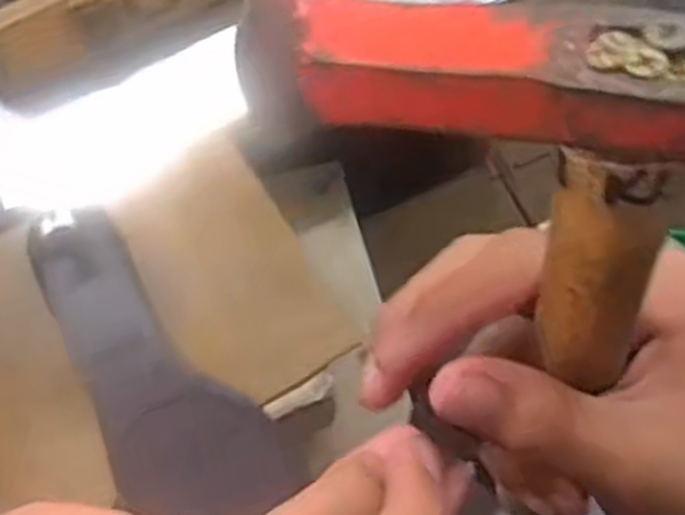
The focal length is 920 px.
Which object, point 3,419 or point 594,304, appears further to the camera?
point 3,419

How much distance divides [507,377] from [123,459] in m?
0.273

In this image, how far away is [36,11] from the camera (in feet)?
1.617

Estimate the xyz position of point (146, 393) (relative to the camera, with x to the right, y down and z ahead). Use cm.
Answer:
(-9.4, 6.5, 44.9)

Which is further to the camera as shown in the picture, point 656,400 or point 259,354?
point 259,354

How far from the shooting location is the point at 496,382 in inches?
8.56

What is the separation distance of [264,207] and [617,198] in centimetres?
31.7

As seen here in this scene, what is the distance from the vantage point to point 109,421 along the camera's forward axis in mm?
443

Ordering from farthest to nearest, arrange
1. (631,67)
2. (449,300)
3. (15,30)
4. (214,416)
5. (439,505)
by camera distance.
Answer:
(15,30), (214,416), (449,300), (439,505), (631,67)

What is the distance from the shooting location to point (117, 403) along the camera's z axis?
17.52 inches

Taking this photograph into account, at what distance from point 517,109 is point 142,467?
326mm

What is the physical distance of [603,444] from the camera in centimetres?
22.6

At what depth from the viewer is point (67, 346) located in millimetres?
461

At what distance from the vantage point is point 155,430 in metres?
0.445

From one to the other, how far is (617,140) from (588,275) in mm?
47

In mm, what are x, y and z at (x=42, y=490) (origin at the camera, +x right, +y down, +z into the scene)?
(-147, 114, 457)

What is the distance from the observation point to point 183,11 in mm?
531

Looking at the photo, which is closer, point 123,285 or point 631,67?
point 631,67

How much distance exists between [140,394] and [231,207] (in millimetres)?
106

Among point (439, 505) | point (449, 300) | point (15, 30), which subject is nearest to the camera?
point (439, 505)

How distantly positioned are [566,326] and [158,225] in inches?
11.66

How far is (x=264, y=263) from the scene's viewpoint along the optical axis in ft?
1.554

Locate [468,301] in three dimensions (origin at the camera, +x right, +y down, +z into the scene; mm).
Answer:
(31, 11, 231)
